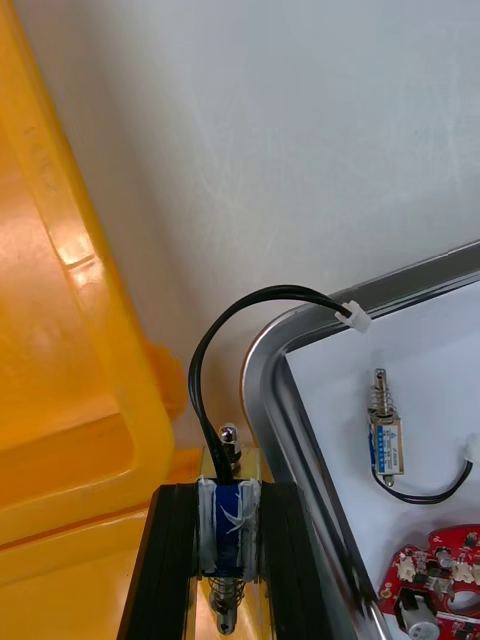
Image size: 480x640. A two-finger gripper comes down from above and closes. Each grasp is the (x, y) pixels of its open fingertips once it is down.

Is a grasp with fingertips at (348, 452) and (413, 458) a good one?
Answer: Yes

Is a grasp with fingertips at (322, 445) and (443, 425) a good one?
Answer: Yes

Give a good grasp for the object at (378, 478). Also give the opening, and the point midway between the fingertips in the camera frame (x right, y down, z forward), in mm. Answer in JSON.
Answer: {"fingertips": [[345, 437], [416, 435]], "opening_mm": 37, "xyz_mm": [79, 66, 206]}

